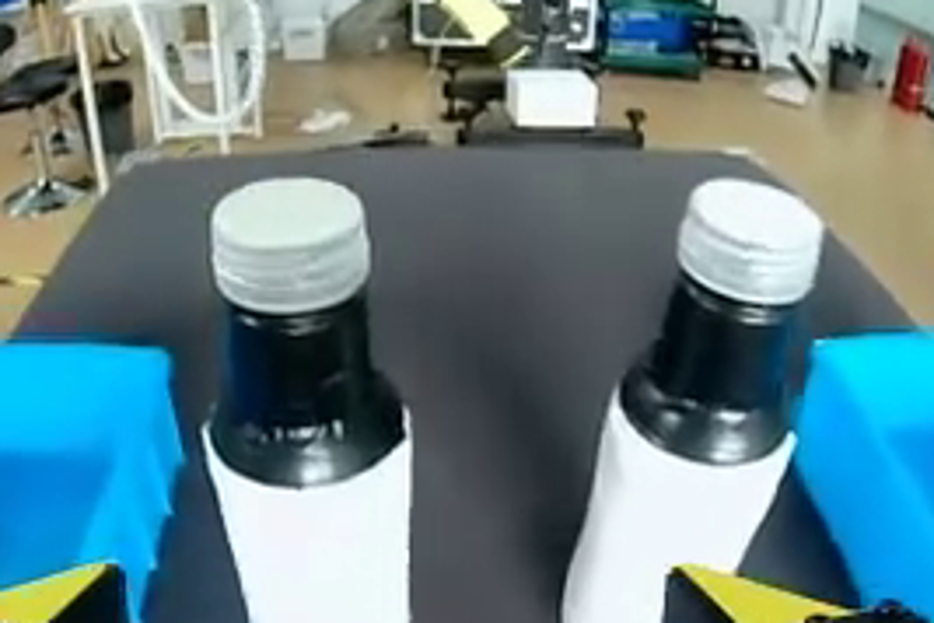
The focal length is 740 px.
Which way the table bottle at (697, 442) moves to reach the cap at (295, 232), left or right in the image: left.
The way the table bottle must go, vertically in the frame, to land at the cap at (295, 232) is up.
